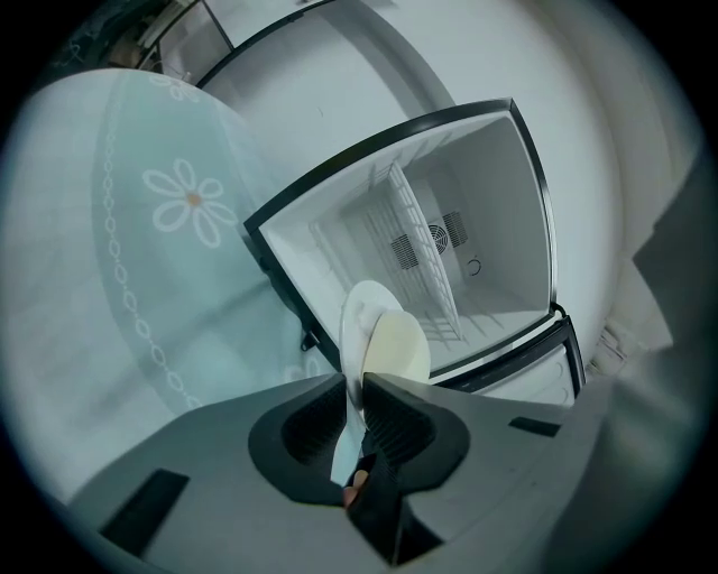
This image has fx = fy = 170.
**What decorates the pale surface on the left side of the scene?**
It has a white and teal design with outlined flowers and a chain-like border.

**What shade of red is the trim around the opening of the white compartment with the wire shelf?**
Not red; the trim is black

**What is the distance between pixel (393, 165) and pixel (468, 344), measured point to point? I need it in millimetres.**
338 mm

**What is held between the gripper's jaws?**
The gripper is holding pale, rounded, flat-looking objects, white and cream in colour.

